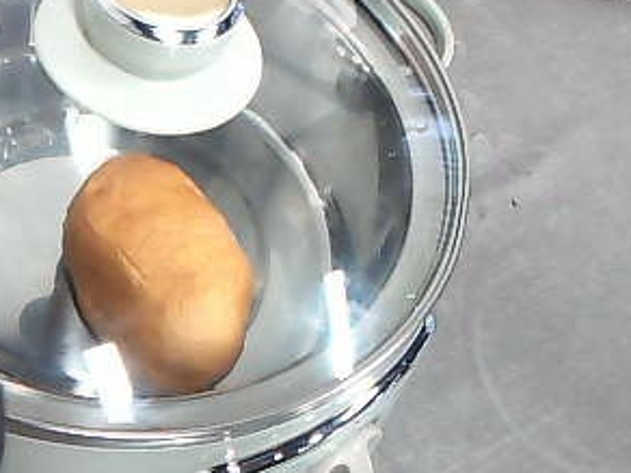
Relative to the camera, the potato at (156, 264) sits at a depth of 34 cm.
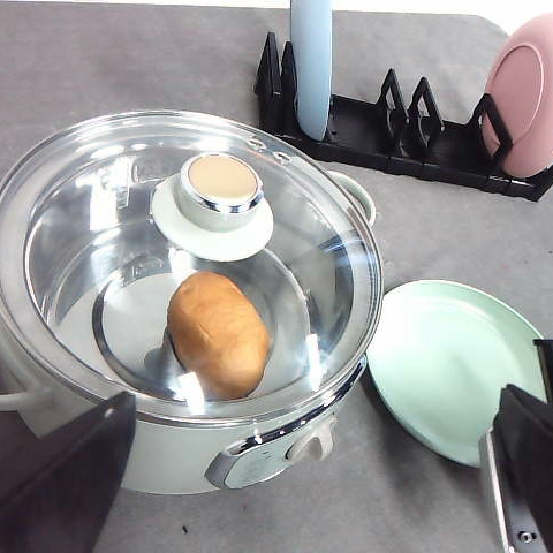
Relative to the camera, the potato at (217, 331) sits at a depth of 34 cm.
